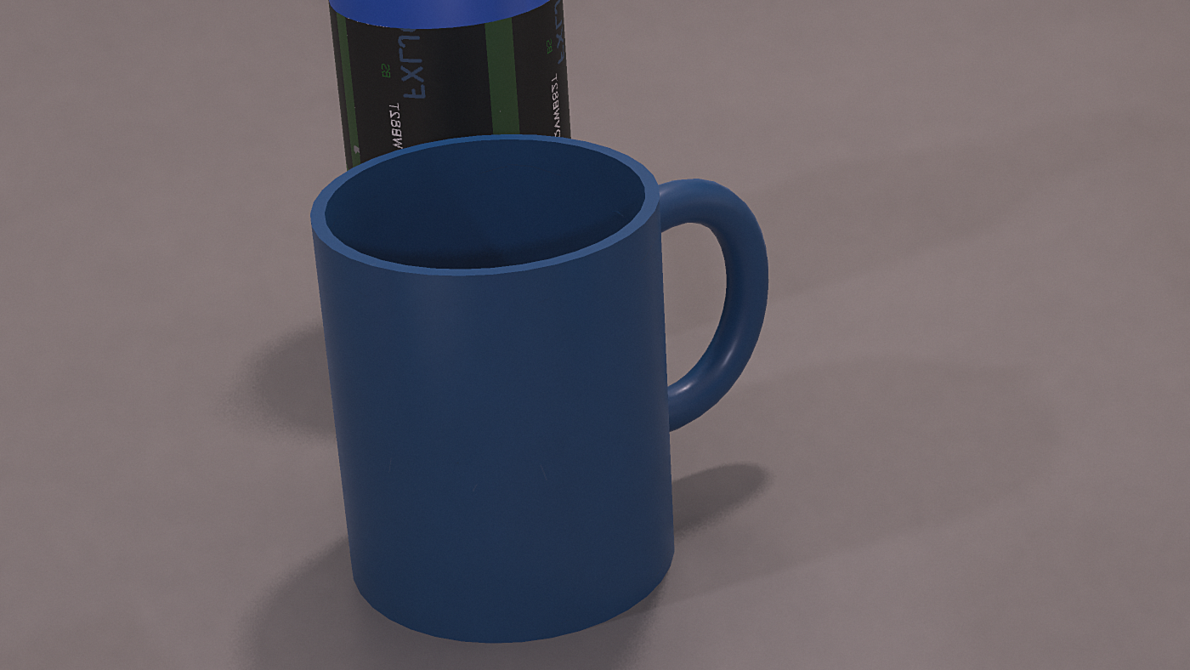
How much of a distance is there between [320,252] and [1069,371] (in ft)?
0.685

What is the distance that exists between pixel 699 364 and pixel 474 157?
0.072 m

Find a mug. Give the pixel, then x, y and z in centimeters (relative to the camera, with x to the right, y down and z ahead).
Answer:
(515, 376), at (-1.6, 0.8, 45.3)

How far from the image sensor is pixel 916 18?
2.680 ft

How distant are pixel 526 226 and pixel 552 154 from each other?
1.9 cm

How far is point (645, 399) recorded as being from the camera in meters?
0.476

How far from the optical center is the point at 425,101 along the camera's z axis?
54.7 cm

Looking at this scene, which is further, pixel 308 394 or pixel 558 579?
pixel 308 394

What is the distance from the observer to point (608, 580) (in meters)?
0.483

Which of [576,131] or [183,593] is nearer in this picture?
[183,593]

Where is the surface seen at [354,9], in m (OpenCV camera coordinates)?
(-0.057, -0.077, 0.545)

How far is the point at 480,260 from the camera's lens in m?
0.518

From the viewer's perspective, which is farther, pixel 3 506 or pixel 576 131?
pixel 576 131

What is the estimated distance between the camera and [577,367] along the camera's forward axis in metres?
0.458

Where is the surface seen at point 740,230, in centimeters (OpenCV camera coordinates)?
(3.3, -2.3, 51.3)

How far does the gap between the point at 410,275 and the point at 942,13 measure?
42.1 cm

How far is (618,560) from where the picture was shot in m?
0.483

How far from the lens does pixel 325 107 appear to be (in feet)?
2.519
